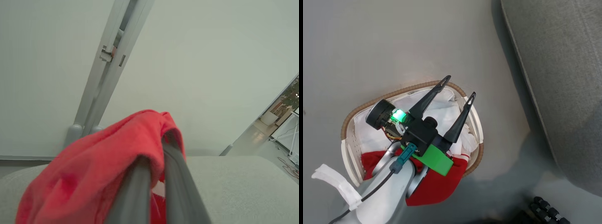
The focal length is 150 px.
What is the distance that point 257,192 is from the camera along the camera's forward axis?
1.417 ft

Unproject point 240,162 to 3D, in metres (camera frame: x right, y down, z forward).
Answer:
(0.350, 0.194, 0.574)

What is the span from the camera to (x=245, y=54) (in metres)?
0.588

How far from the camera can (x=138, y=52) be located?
1.455ft

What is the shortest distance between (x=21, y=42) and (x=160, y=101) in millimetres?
428

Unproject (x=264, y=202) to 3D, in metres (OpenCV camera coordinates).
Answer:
(0.318, 0.251, 0.404)

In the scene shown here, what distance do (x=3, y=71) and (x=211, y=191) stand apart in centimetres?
55.5

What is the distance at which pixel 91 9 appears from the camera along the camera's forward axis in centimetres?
34.3

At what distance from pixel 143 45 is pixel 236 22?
32.4 cm

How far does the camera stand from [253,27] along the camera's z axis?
524mm

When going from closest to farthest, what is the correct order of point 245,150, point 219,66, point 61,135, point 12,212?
1. point 12,212
2. point 61,135
3. point 219,66
4. point 245,150

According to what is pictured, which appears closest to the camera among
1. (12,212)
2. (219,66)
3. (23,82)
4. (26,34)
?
(12,212)

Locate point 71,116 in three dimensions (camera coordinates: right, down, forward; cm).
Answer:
(-24.4, 1.4, 48.0)

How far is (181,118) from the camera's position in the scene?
2.259 ft

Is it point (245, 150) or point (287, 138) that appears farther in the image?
point (287, 138)

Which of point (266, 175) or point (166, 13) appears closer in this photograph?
point (166, 13)

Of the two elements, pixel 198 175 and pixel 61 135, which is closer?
pixel 198 175

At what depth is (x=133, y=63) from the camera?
45.9 cm

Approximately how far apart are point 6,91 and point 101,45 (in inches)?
10.36

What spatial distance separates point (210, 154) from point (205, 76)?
0.668 m

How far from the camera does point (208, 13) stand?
43.7 centimetres

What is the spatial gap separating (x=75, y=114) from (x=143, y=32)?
0.318 metres

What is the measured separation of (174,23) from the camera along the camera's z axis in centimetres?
42.7
